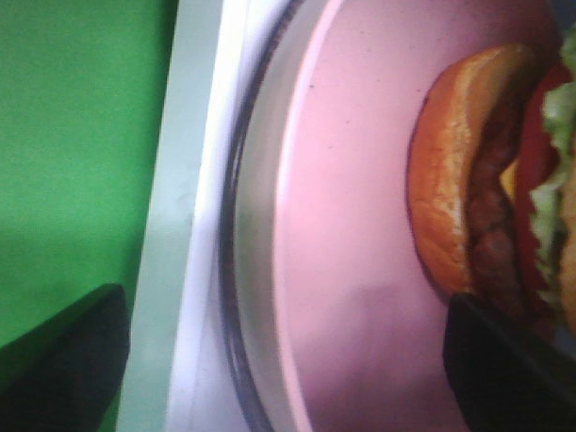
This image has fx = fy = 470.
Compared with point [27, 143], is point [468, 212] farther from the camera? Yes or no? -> yes
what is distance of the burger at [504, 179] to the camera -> 14.8 cm
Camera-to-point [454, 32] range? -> 17.7 cm
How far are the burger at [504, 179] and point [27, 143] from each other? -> 14.0 cm
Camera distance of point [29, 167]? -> 13.0 cm
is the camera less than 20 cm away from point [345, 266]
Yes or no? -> yes
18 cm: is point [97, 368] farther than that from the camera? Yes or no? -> no
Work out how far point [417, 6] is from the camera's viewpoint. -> 16.3 cm
